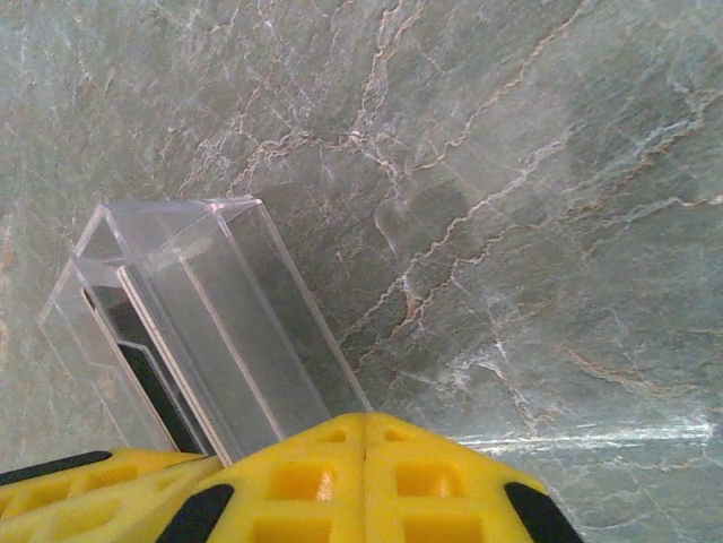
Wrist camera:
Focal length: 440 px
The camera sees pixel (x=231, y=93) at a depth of 14.1 cm.
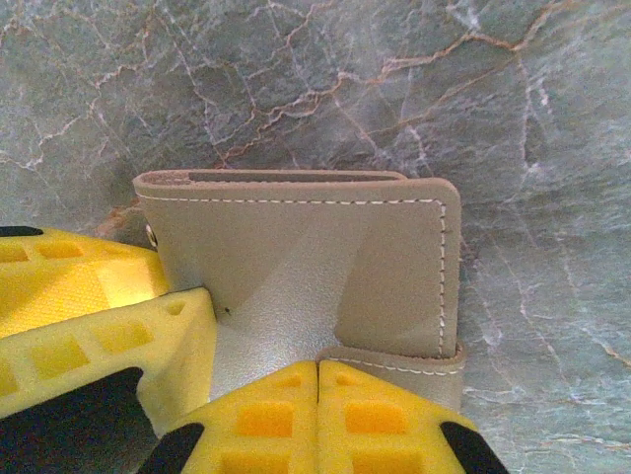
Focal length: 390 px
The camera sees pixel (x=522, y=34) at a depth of 6.8 cm.
